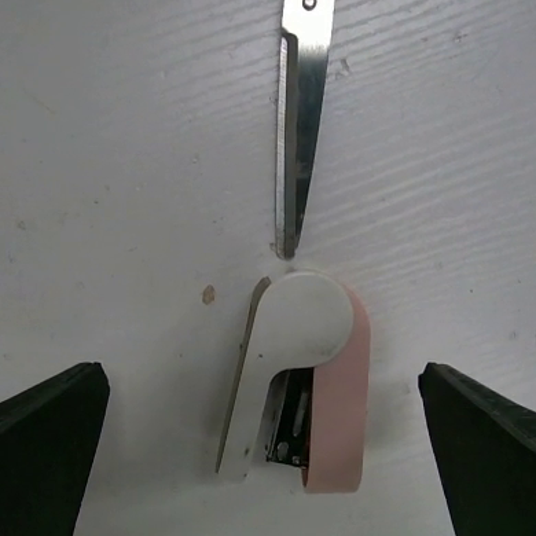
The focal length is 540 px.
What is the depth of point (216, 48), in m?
0.153
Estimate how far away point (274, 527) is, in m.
0.176
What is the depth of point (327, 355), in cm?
14.2
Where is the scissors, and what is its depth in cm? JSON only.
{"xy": [309, 2], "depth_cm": 15.1}
